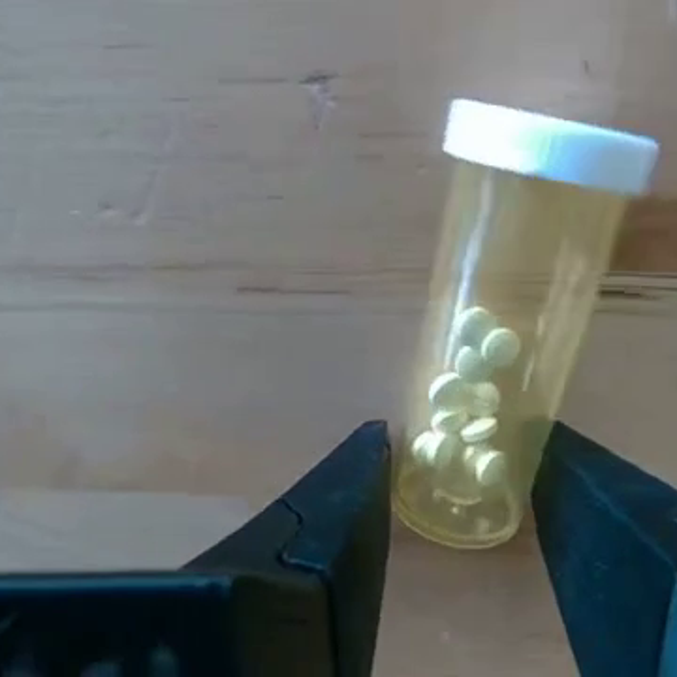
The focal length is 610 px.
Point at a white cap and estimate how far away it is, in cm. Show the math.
Location: (521, 141)
Edges: (446, 126), (651, 170)
Size in the image = √((651 − 446)² + (170 − 126)²) = 210 px
Actual size ≈ 3.1 cm
Depth = focal length × actual size ÷ size in the image = 610 × 3.1 ÷ 210 = 9.0 cm
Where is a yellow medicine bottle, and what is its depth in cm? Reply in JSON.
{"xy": [551, 172], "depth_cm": 8.4}
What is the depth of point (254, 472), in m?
0.11
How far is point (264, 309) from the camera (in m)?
0.10
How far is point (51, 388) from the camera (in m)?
0.11
